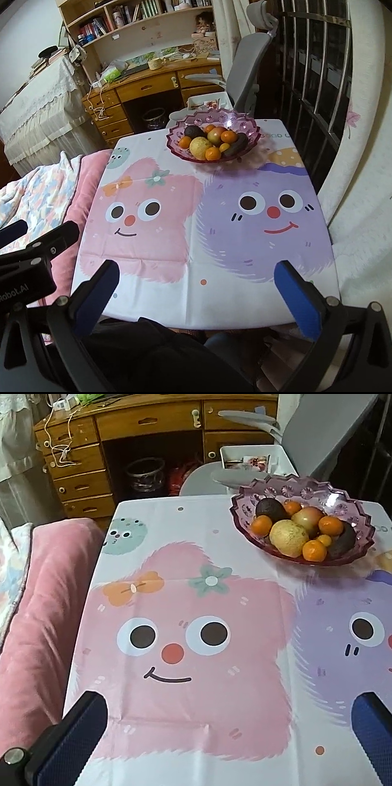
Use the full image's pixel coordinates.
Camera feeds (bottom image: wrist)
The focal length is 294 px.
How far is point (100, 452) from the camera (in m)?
1.16
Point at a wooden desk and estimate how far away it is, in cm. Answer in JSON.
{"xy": [142, 423], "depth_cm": 107.4}
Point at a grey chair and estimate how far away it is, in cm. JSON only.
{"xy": [328, 414], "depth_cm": 67.4}
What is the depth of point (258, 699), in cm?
38.9
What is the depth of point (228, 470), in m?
0.67
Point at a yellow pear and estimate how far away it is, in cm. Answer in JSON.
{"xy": [290, 537], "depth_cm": 46.5}
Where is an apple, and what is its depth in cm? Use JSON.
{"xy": [309, 516], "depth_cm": 51.1}
